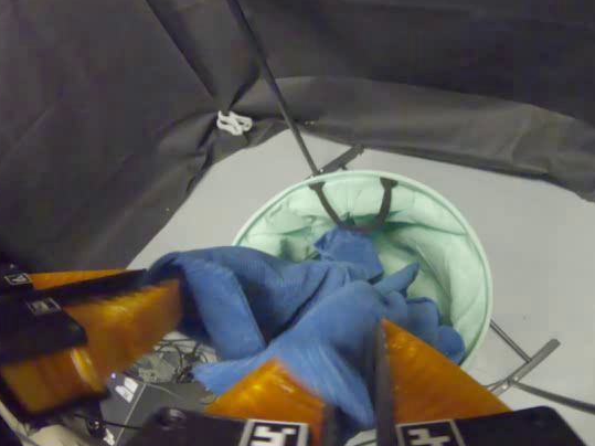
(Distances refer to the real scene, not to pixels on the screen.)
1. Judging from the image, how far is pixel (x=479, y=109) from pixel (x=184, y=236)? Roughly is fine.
971 mm
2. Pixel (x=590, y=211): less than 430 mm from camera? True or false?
false
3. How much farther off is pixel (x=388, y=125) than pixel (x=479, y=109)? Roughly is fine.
130 mm
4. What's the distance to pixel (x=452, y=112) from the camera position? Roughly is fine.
858 mm
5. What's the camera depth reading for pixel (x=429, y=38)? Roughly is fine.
625 mm
